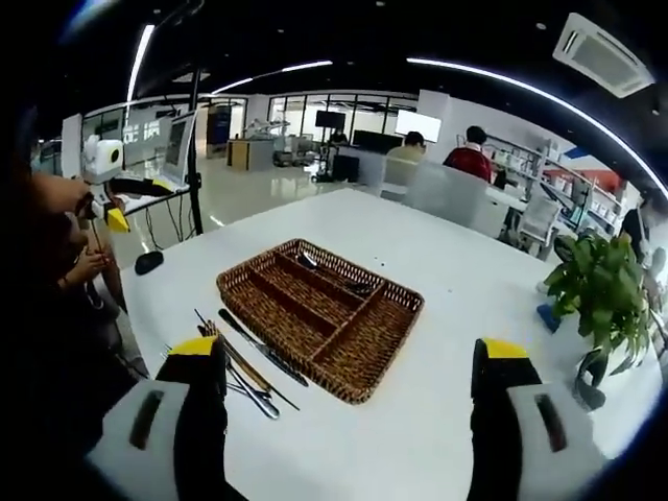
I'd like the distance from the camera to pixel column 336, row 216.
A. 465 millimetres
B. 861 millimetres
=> B
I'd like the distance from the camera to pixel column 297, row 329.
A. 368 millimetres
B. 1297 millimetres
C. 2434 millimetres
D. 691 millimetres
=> A
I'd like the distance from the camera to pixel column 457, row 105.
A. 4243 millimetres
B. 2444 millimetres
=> A
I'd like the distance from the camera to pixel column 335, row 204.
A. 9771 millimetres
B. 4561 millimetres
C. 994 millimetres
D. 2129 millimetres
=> C
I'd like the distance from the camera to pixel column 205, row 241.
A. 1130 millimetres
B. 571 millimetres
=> B
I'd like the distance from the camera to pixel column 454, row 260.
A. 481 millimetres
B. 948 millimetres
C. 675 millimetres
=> C
